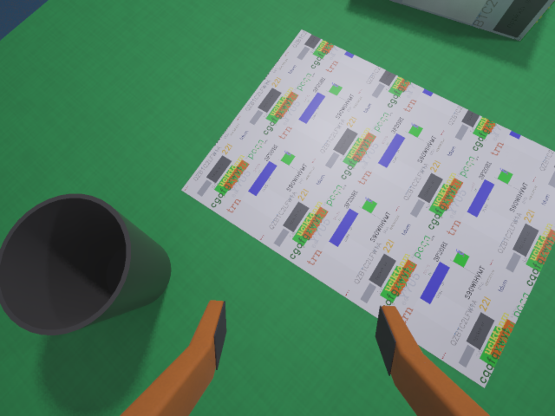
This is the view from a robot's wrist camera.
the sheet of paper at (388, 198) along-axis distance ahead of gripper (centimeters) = 15
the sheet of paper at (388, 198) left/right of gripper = right
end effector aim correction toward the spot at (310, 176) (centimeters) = right 1; up 3
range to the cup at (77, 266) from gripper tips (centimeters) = 20
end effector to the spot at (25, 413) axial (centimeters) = 5
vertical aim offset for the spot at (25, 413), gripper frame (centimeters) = down 14
